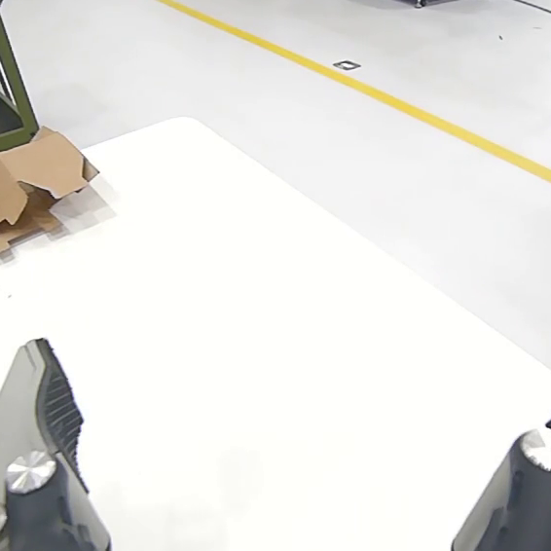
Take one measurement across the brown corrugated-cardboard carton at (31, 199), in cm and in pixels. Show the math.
Physical span ≈ 10.5 cm
Edges: (9, 150), (46, 231)
Span in the image = sqrt((46 - 9)^2 + (231 - 150)^2) = 89 px
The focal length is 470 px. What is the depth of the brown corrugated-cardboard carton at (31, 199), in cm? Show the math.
Depth = focal length * physical span / span in the image = 470 * 10.5 / 89 = 55.4 cm
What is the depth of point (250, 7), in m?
3.049
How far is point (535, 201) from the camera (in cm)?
167.0
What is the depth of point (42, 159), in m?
0.541
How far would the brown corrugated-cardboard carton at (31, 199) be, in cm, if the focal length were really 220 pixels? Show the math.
Depth = focal length * physical span / span in the image = 220 * 10.5 / 89 = 26.0 cm
